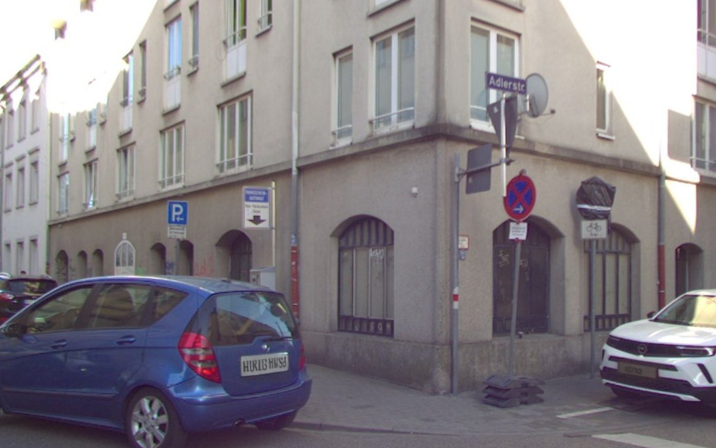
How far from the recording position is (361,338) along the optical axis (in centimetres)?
1078

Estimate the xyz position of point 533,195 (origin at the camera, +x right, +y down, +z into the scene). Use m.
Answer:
(2.25, -0.35, 8.36)

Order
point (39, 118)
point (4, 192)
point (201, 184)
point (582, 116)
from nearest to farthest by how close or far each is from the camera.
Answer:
1. point (582, 116)
2. point (201, 184)
3. point (39, 118)
4. point (4, 192)

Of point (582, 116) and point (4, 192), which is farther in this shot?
point (4, 192)

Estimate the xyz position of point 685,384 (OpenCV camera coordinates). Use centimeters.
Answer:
(385, 183, 748)

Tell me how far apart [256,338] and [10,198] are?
1145 inches

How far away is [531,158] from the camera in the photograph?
1033 centimetres

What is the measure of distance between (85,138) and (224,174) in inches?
416

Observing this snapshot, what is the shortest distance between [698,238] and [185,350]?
36.7 ft

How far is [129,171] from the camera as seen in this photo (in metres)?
19.8

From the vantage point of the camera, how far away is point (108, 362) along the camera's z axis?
5918 mm

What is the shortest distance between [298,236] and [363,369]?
2893 mm

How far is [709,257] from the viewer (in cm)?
1329

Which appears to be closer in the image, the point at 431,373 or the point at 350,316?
the point at 431,373

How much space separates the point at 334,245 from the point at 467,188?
3161 mm

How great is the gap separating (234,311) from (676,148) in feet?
34.3

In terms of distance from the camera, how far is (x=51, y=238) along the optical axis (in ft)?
85.8

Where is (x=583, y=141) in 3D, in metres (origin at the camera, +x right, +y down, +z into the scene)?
(3.80, -1.35, 11.09)

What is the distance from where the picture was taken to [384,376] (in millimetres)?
9879

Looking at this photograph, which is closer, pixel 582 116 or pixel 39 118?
pixel 582 116

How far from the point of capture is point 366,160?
34.7 feet

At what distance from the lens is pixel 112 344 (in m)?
5.98

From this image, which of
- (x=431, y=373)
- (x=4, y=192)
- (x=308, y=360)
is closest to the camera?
(x=308, y=360)
